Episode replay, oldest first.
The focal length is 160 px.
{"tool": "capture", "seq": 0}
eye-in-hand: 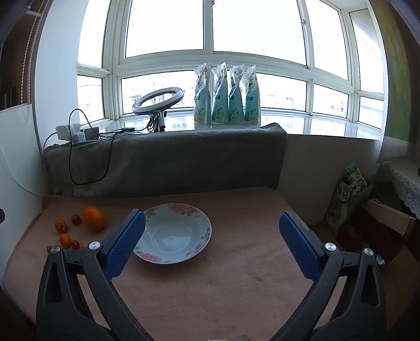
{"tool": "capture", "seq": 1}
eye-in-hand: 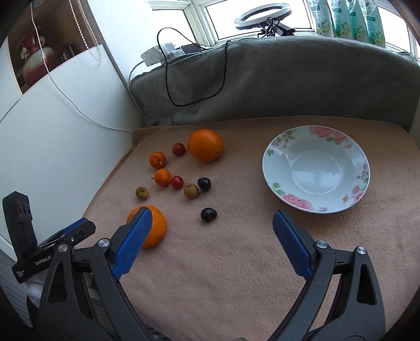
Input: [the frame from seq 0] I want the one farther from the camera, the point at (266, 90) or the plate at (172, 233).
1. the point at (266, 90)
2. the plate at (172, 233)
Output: 1.
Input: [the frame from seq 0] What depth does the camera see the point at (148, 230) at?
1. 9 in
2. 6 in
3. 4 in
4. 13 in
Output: 4.
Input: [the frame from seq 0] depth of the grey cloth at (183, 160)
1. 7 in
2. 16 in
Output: 2.
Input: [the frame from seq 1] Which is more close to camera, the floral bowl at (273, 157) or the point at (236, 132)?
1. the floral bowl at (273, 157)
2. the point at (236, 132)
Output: 1.
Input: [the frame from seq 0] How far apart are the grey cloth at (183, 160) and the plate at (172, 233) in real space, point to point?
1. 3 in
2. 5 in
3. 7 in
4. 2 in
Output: 3.
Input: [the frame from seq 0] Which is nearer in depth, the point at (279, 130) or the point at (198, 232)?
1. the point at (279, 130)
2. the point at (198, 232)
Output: 2.
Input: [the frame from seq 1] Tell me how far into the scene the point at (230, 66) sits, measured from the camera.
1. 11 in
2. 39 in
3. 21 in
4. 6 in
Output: 1.
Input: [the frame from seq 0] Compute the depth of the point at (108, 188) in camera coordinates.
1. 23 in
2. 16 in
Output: 2.
